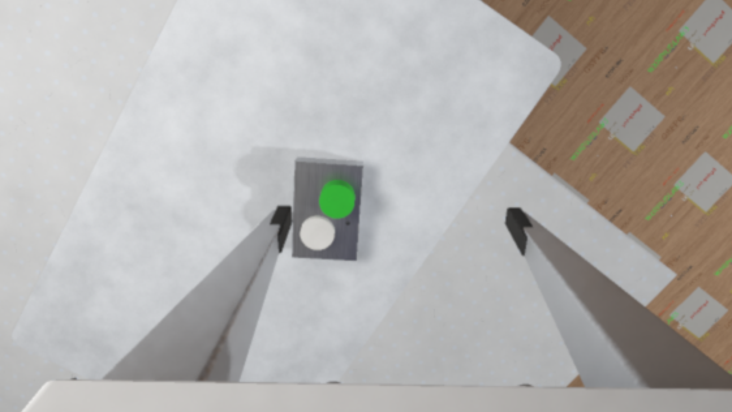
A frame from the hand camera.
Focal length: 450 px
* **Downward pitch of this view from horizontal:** 71 deg
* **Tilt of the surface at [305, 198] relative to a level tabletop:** 0 deg
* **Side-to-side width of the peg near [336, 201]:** 3.2 cm
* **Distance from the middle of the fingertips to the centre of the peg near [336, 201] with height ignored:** 7.4 cm
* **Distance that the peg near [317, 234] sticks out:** 0.7 cm
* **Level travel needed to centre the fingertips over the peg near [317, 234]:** 11.4 cm
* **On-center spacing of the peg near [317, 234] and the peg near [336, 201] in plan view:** 4.0 cm
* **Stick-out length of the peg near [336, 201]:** 1.7 cm
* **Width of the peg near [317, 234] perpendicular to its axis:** 3.2 cm
